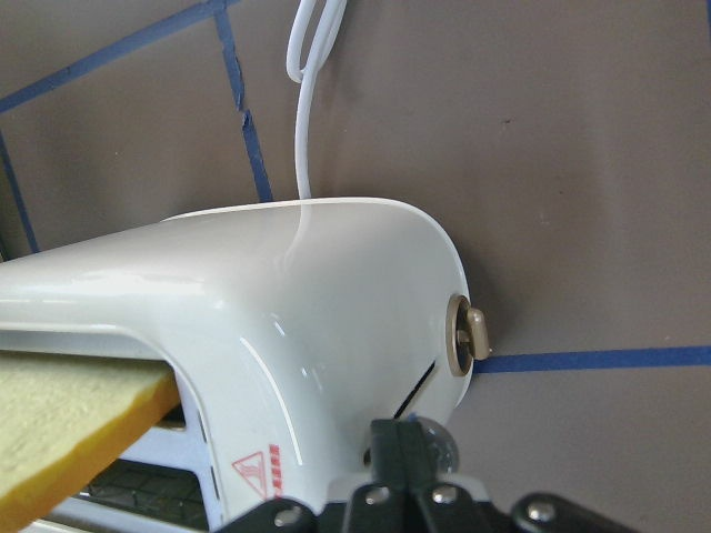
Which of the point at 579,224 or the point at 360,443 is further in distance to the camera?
the point at 579,224

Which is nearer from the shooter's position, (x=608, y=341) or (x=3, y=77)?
(x=608, y=341)

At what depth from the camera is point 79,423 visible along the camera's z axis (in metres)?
0.164

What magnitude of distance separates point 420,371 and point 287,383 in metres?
0.068

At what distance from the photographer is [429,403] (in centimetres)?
20.8

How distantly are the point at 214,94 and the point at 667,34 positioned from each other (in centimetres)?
23.9

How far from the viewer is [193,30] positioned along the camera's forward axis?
310 millimetres

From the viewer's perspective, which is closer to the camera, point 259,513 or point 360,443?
point 259,513

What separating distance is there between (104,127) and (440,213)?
24.9 centimetres

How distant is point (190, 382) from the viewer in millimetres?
159

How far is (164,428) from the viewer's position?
0.177 metres

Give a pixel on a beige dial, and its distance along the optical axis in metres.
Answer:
(467, 332), 0.237 metres

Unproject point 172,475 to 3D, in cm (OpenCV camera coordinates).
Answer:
(-7.2, 8.2, 20.2)

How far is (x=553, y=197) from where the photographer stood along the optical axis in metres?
0.250

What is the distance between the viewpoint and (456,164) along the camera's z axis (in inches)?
10.45

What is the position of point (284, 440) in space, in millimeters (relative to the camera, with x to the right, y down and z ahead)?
(-21, 50, 150)

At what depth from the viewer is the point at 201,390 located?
6.22 inches

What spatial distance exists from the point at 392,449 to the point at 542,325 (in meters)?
0.157
